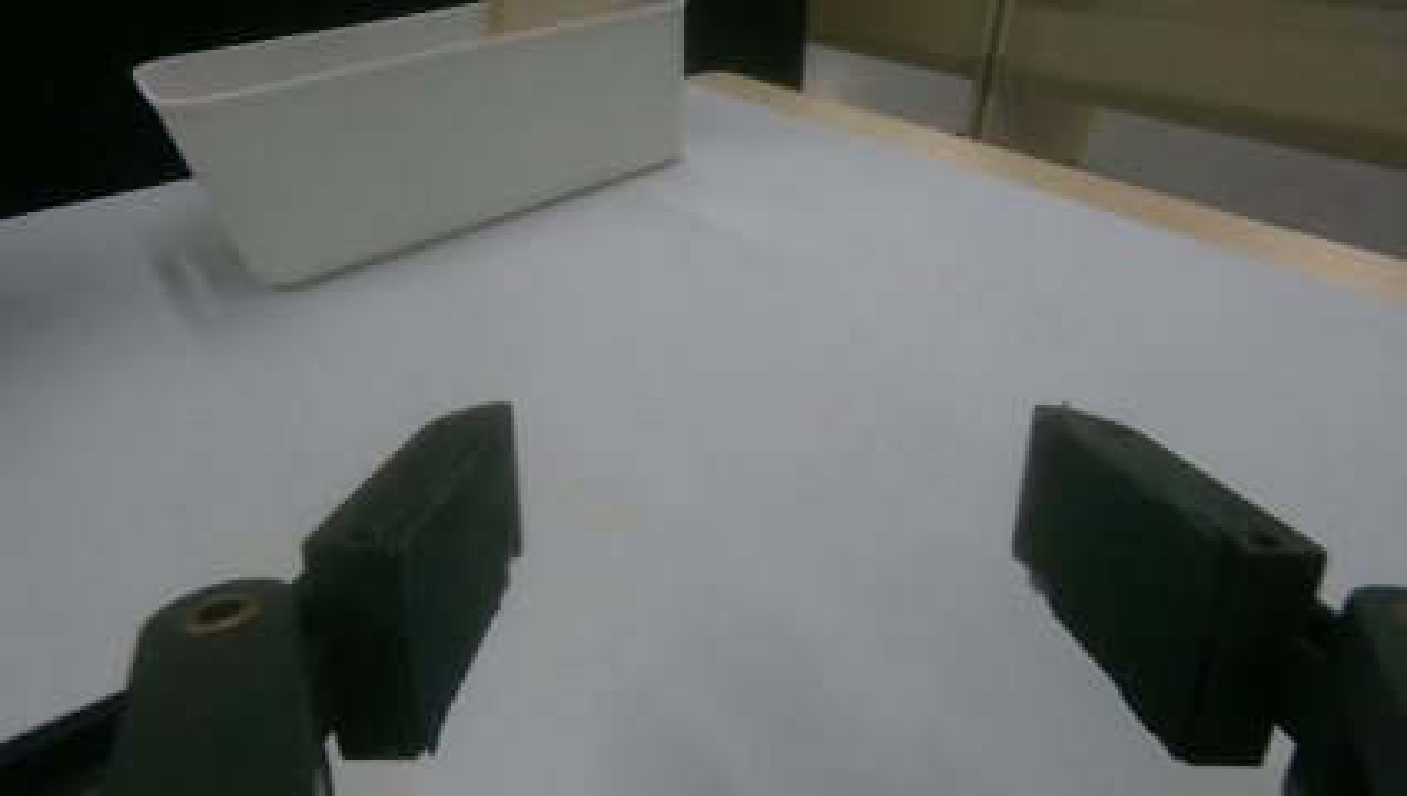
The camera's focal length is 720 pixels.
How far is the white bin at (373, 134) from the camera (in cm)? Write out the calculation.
True span: about 25.7 cm
Edges: (196, 177), (683, 92)
Span in the image = sqrt((683 - 196)^2 + (177 - 92)^2) = 494 px
Distance = focal length * true span / span in the image = 720 * 25.7 / 494 = 37.5 cm
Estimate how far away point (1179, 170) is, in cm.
184.6
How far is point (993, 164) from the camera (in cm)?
49.4
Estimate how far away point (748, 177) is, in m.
0.44
